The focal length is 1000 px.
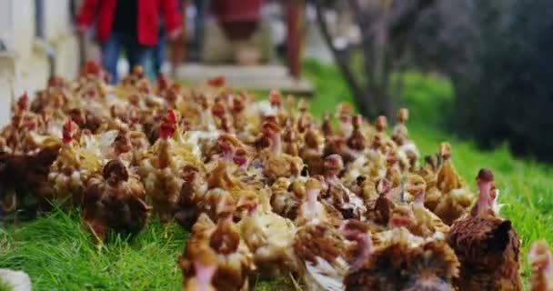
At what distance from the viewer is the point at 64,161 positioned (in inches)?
232

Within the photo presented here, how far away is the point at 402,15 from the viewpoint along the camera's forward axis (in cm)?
1449

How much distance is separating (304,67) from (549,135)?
7.77 m

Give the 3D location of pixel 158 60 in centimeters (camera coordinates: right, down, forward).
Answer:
(-133, -96, 1128)

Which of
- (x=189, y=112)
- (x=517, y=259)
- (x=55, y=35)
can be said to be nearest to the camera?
(x=517, y=259)

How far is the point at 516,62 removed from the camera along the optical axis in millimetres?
13930

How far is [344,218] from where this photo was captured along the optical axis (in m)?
5.36

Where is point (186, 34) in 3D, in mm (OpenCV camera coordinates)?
(-1660, -2044, 18312)

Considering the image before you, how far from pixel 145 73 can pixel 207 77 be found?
5.52 metres

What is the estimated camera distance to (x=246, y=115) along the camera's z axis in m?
7.56

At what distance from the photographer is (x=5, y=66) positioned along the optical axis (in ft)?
23.9

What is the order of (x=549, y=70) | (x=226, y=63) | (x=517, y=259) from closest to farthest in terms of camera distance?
(x=517, y=259) < (x=549, y=70) < (x=226, y=63)

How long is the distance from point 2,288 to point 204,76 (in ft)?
38.1

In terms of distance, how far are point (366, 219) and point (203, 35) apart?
41.7 feet

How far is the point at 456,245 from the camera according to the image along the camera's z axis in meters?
4.81

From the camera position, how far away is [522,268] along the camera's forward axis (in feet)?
18.8

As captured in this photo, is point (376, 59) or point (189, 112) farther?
point (376, 59)

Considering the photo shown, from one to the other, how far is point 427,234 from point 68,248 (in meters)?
1.89

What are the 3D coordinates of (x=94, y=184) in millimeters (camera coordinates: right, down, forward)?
(-989, 210, 5414)

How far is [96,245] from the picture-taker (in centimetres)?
534

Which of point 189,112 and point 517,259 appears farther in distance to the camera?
point 189,112

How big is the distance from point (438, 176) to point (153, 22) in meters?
5.17

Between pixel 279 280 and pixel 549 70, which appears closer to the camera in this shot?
pixel 279 280
